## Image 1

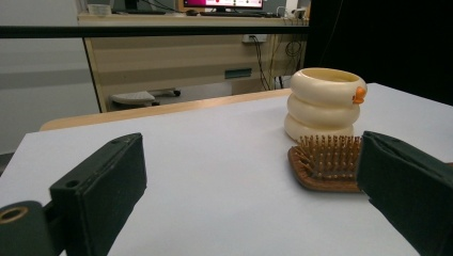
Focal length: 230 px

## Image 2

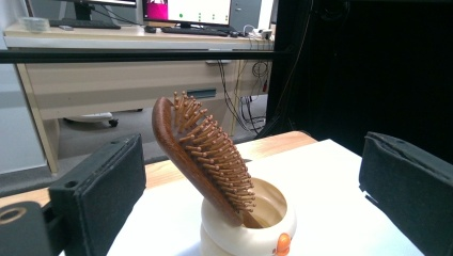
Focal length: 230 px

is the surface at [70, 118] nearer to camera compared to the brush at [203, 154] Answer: No.
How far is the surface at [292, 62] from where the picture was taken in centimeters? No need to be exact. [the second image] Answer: 138
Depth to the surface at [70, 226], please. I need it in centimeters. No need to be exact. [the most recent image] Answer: 6
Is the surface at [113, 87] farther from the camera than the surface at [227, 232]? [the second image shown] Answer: Yes.
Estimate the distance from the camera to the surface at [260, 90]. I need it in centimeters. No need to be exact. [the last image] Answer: 178
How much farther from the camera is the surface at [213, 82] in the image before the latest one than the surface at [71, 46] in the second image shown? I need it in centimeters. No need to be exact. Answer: 57
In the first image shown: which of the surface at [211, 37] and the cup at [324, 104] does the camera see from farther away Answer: surface at [211, 37]
